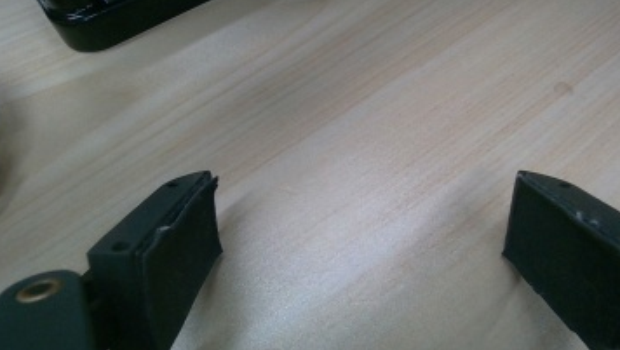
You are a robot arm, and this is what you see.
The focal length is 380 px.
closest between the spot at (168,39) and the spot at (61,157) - The spot at (61,157).
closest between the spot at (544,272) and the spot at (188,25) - The spot at (544,272).
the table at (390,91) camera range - 128 millimeters.
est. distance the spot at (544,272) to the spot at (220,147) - 93 millimeters.
